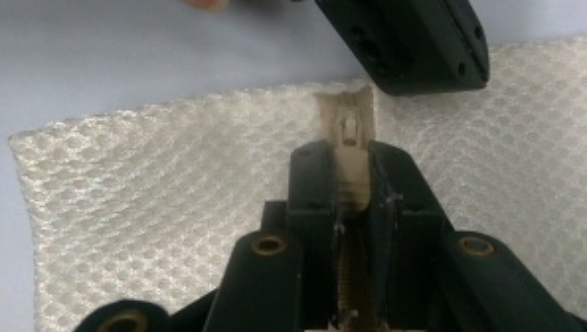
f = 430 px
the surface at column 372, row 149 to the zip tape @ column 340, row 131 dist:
9 mm.
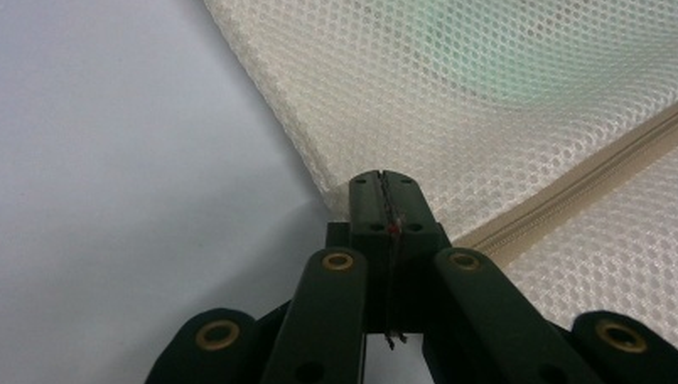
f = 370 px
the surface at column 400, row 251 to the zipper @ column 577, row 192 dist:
78 mm.
